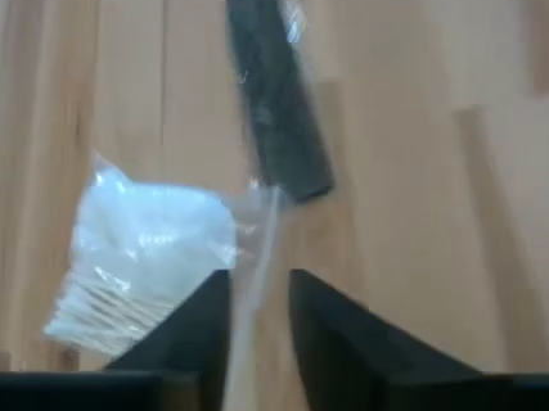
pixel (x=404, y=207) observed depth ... 175 millimeters
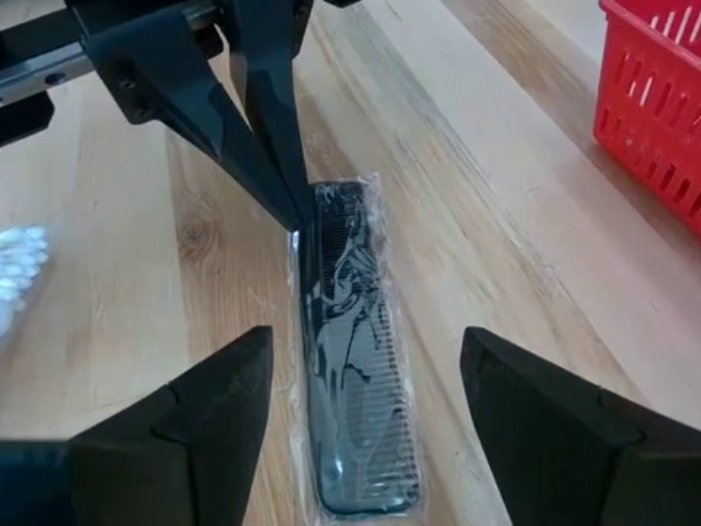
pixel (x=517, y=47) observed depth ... 258 millimeters
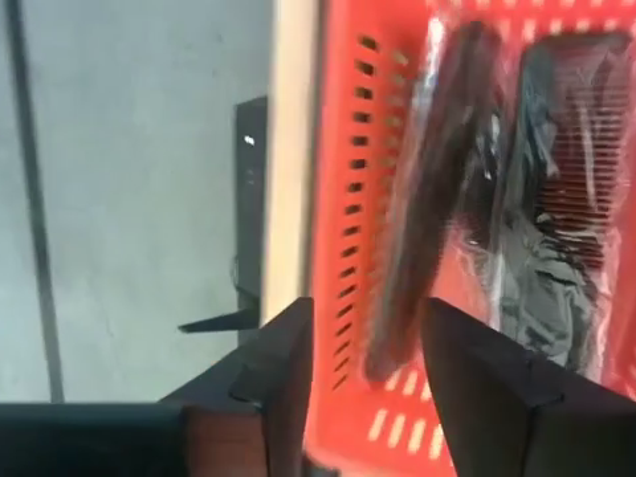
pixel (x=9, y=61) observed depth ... 1292 millimeters
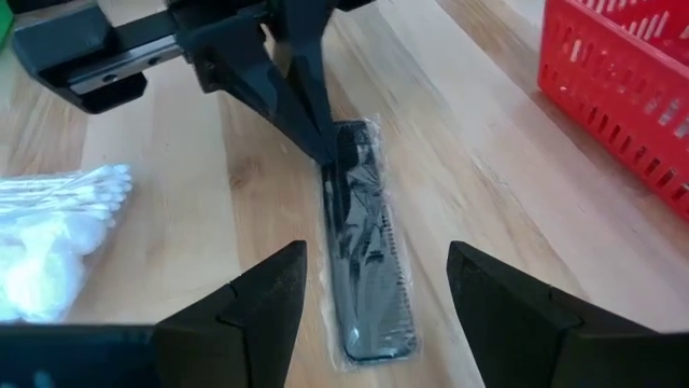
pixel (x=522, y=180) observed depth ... 168 millimeters
